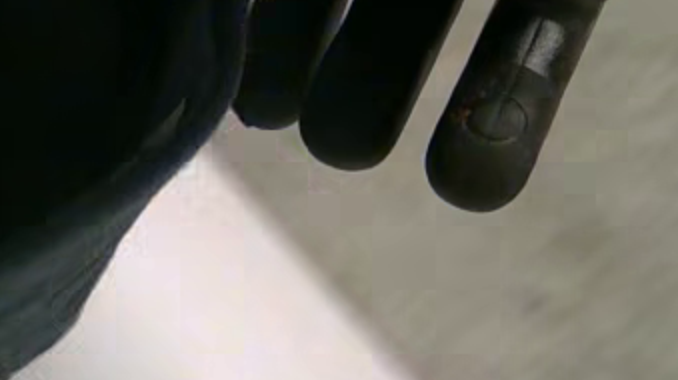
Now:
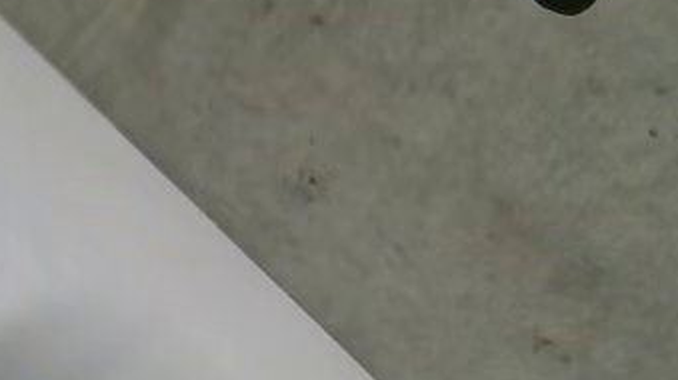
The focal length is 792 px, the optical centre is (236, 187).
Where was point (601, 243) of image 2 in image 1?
[605, 201]
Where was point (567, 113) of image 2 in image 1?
[580, 67]
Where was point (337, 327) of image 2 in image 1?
[332, 273]
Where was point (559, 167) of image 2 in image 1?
[568, 122]
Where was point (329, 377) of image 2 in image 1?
[321, 318]
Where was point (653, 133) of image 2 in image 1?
[666, 92]
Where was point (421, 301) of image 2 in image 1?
[418, 251]
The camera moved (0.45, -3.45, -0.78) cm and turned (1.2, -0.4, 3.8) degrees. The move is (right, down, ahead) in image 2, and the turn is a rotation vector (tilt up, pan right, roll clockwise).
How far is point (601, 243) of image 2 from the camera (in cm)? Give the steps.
Match in image 1: (605, 201)
Lens distortion: small
Corrected for the turn = (605, 201) rotated by (-1.2, 0.4, -3.8) degrees = (613, 193)
Shift in y = 193 - 243 = -50 px
Pixels from centre = 193 - 187 = 6 px
Depth = (focal length * move down - pixels from centre * move ahead) / shift = (792 * (-3.45) - 6 * (-0.78)) / (-50) = (-2732.4 - (-4.68)) / (-50) = -2727.72 / (-50) = 54.6 cm
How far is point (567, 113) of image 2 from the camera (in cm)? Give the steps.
Match in image 1: (580, 67)
Lens distortion: small
Corrected for the turn = (580, 67) rotated by (-1.2, 0.4, -3.8) degrees = (577, 61)
Shift in y = 61 - 113 = -52 px
Pixels from centre = 61 - 187 = -126 px
Depth = (focal length * move down - pixels from centre * move ahead) / shift = (792 * (-3.45) - (-126) * (-0.78)) / (-52) = (-2732.4 - 98.28) / (-52) = -2830.68 / (-52) = 54.4 cm
